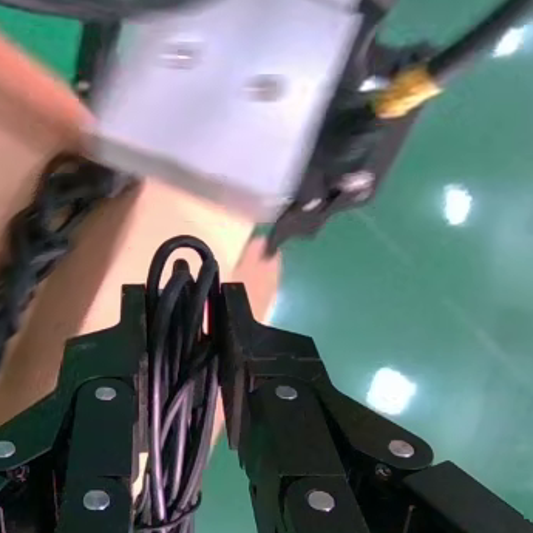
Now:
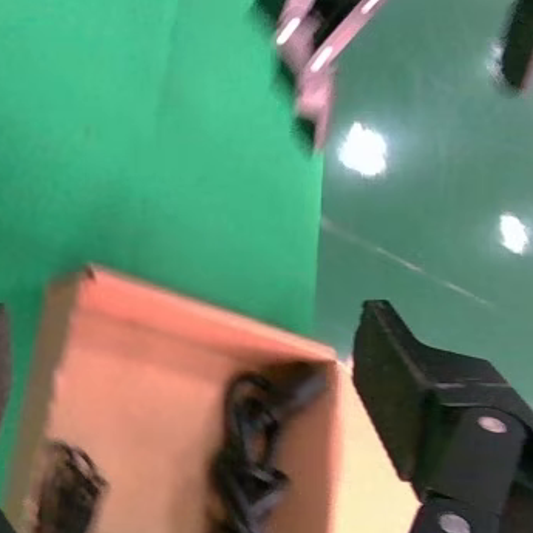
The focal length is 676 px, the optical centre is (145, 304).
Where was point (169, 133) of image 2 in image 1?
out of view
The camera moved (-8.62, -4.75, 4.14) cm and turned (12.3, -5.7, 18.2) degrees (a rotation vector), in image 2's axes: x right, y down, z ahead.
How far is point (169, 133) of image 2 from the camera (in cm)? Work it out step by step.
Match in image 1: out of view, so can't triangulate
Estimated depth ≈ 47.0 cm
